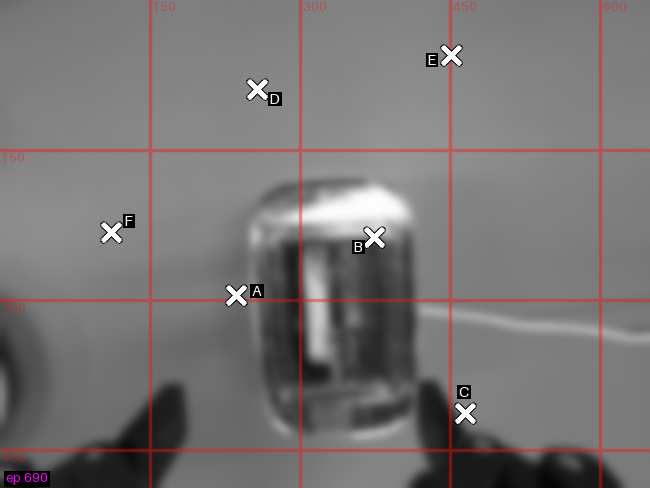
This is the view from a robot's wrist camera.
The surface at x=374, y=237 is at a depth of 14 inches.
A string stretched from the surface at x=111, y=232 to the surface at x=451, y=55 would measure 20 inches.
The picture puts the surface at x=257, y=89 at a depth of 20 inches.
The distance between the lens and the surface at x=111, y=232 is 21 inches.
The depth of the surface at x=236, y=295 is 22 inches.
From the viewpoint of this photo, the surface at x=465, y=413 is 22 inches away.
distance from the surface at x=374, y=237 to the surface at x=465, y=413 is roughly 14 inches
